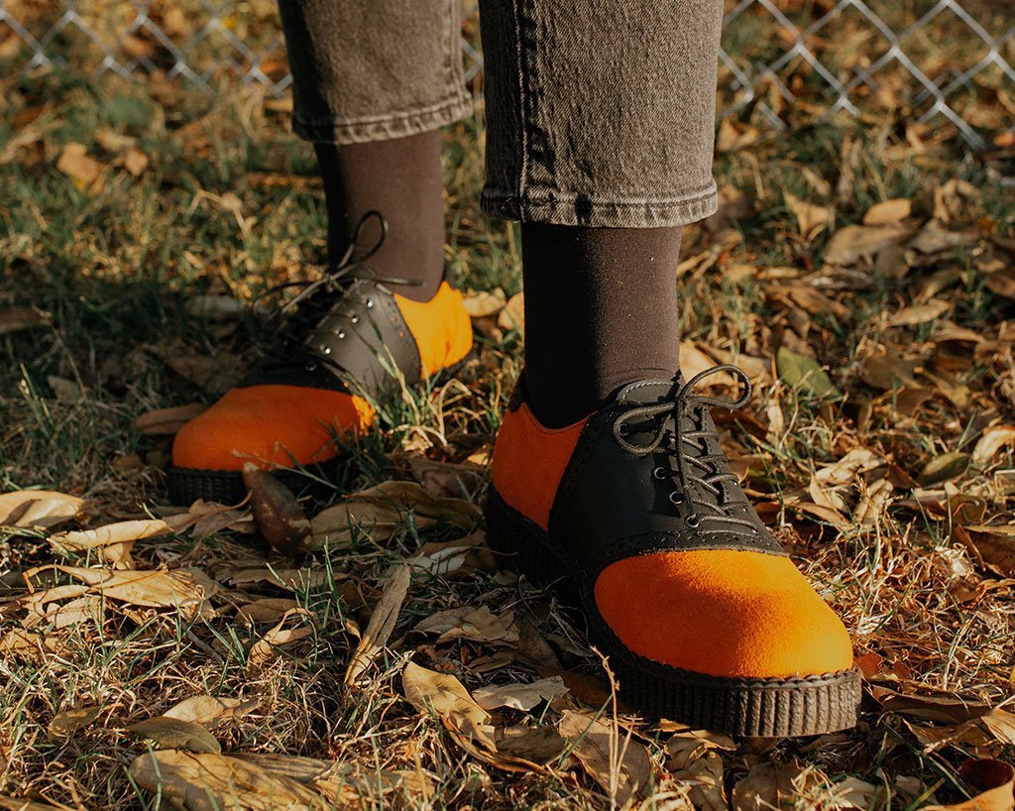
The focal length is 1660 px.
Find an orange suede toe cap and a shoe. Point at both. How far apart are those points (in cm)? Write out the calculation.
Orange suede toe cap: pixel (723, 615), depth ≈ 81.2 cm
Shoe: pixel (672, 564), depth ≈ 84.2 cm
Difference across the image ≈ 3.1 cm
Depth difference = 84.2 − 81.2 = 3.0 cm
Total distance = √(difference across the image² + depth difference²) = √(3.1² + 3.0²) = 4.3 cm
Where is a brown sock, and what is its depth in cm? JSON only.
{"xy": [597, 314], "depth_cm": 87.7}
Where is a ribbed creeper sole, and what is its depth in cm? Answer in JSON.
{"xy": [666, 679], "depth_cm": 82.1}
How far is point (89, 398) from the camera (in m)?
1.165
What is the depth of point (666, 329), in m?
0.896
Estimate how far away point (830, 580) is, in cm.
92.9
